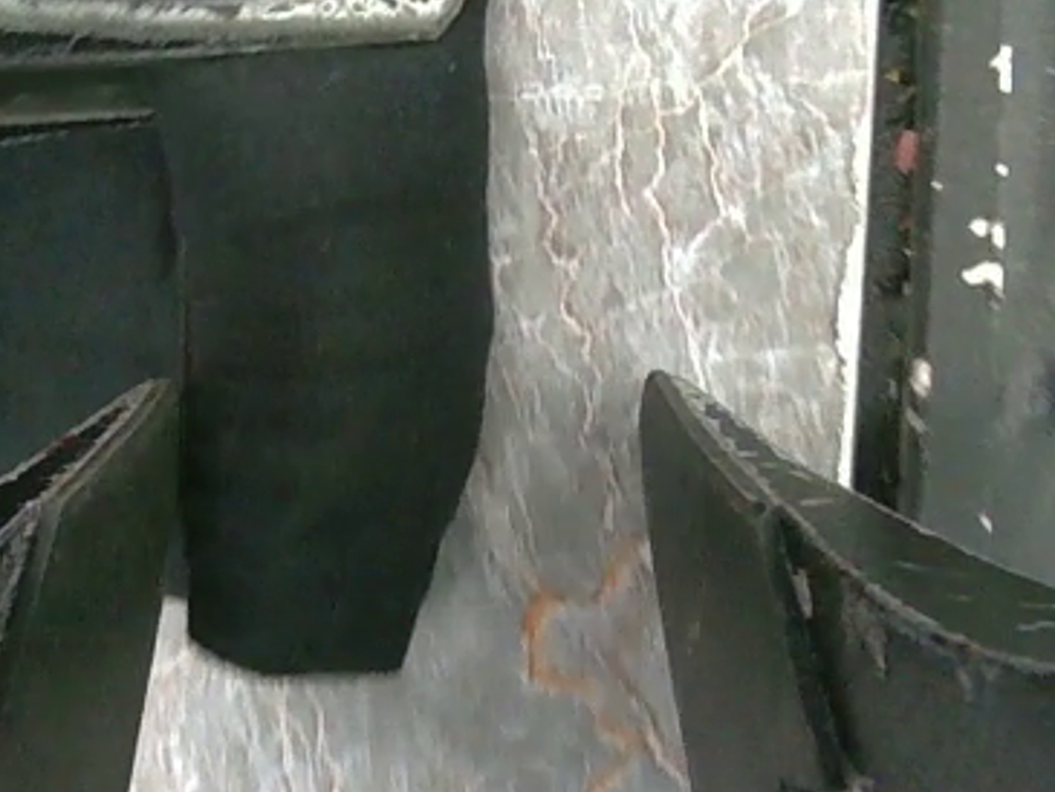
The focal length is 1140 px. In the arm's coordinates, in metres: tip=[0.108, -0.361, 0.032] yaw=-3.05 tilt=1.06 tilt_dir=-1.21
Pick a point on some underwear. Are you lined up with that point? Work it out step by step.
Underwear: at (328, 409)
Going straight down, the gripper lands at: (428, 409)
Error right in the image ≈ -0.011 m
Error up in the image ≈ 0.000 m
Image right, in the arm's axes = (cos(yaw), sin(yaw)) = (cos(-3.05), sin(-3.05)) = (-0.996, -0.091)
Image up, in the arm's axes = (-sin(yaw), cos(yaw)) = (0.091, -0.996)
Move = error right · image right + error up · image up = -0.011 · (-0.996, -0.091) + 0.000 · (0.091, -0.996) = (0.011, 0.001) m
New position = tip + move = (0.108, -0.361) + (0.011, 0.001) = (0.119, -0.360) m
Length of the move = √(0.011² + 0.001²) = 0.011 m
Lined up (within 0.02 m)? 0.011 < 0.02, so yes
